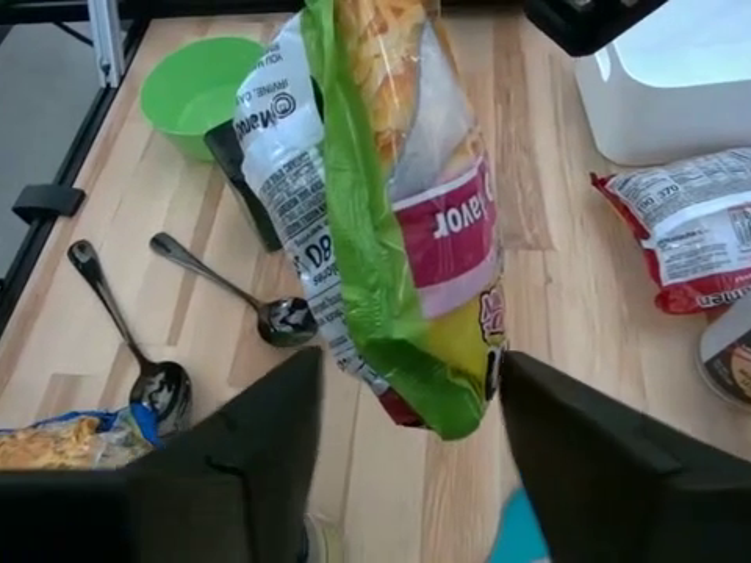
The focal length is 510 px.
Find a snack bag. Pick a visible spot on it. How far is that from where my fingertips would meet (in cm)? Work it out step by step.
Where the fingertips would meet: pixel (416, 371), depth ~ 10.9 cm
Snack bag: pixel (368, 172), depth ~ 8.8 cm
Forward = object depth - fingertip depth = 8.8 - 10.9 = -2.1 cm
Right of the fingertips ~ -1.0 cm
Down from the fingertips ~ -3.8 cm
Straight-line distance = sqrt(forward**2 + right**2 + down**2) = sqrt((-2.1)**2 + (-1.0)**2 + (-3.8)**2) = 4.5 cm
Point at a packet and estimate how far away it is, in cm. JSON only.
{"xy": [722, 210], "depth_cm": 31.2}
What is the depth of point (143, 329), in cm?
37.0
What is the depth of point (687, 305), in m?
0.304
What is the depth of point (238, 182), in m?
0.322
